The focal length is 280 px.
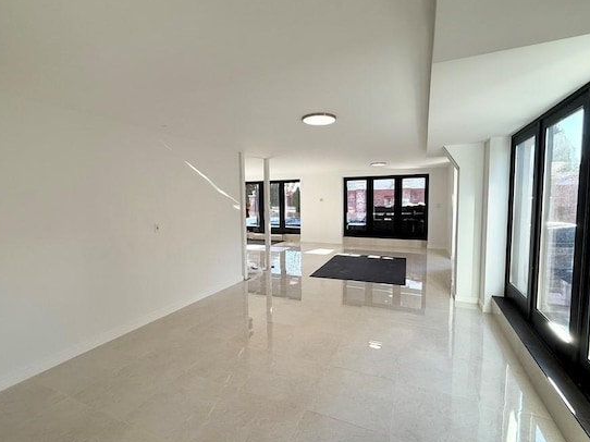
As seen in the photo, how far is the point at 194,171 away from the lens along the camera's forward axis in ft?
13.3

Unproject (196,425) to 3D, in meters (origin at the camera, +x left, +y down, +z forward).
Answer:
(0.63, 1.31, 1.84)

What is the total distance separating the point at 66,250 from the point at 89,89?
1462mm

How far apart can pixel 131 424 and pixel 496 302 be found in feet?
12.4

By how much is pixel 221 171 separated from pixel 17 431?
3465 millimetres

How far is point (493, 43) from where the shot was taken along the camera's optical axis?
4.25ft

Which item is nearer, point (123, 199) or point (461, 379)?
point (461, 379)

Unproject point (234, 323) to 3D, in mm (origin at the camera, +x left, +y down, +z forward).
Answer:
(698, 1195, 3312)

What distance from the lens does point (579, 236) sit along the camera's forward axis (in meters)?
1.88

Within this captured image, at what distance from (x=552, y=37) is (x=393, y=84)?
98 centimetres

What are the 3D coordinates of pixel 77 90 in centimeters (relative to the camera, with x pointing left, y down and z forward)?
(167, -100, 223)

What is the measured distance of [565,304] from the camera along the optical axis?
2.13 meters

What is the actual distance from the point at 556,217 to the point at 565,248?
0.35 m

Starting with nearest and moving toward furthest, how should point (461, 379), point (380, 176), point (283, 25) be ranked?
point (283, 25)
point (461, 379)
point (380, 176)

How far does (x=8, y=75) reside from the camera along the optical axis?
78.0 inches

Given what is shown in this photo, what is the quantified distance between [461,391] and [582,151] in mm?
1899

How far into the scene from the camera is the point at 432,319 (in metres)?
3.32

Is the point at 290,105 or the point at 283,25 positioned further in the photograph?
the point at 290,105

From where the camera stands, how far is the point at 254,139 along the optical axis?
398 cm

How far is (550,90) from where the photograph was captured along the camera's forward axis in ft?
6.22

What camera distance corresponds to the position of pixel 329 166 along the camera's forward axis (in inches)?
279

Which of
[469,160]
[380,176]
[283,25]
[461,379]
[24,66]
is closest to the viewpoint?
[283,25]

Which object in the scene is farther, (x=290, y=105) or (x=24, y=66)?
(x=290, y=105)
